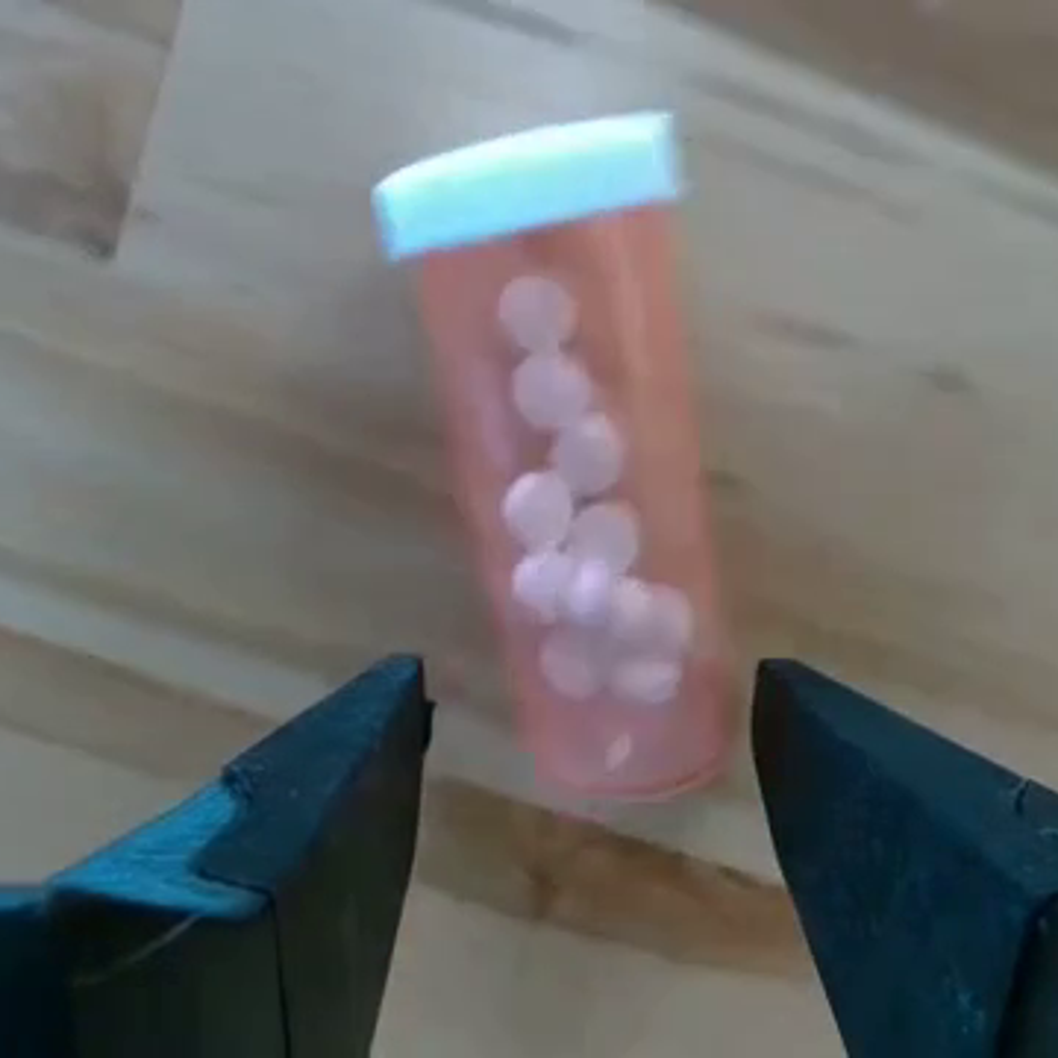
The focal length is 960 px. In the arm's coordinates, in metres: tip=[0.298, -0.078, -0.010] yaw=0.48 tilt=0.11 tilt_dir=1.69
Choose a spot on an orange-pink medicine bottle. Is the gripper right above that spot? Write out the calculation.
Orange-pink medicine bottle: pixel (556, 468)
Going straight down, the gripper lands at: (605, 702)
Error right in the image: about -0.006 m
Error up in the image: about 0.028 m
Image right, in the arm's axes = (cos(yaw), sin(yaw)) = (cos(0.48), sin(0.48)) = (0.887, 0.462)
Image up, in the arm's axes = (-sin(yaw), cos(yaw)) = (-0.462, 0.887)
Move = error right * image right + error up * image up = -0.006 * (0.887, 0.462) + 0.028 * (-0.462, 0.887) = (-0.018, 0.022) m
New position = tip + move = (0.298, -0.078) + (-0.018, 0.022) = (0.280, -0.056) m
Length of the move = sqrt((-0.018)^2 + 0.022^2) = 0.028 m
Lined up (within 0.02 m)? 0.028 >= 0.02, so no
